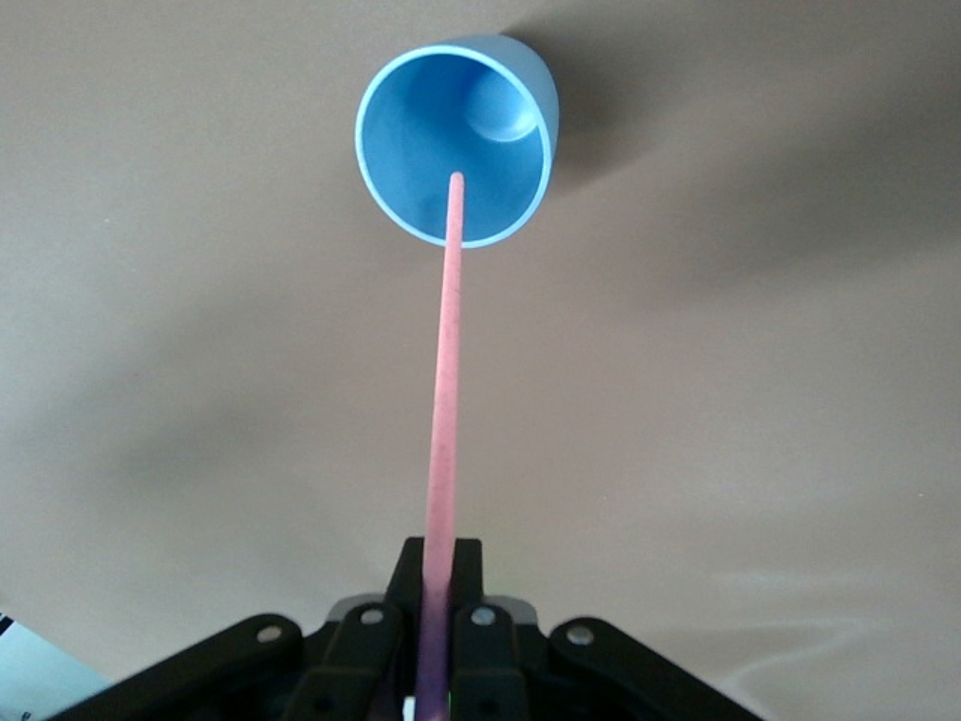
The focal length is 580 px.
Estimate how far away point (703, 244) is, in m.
0.326
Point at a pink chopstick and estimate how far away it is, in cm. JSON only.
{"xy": [442, 479], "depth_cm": 15.9}
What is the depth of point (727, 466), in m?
0.420
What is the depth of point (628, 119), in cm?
29.6
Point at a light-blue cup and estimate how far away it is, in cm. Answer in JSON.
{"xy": [466, 104], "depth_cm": 30.6}
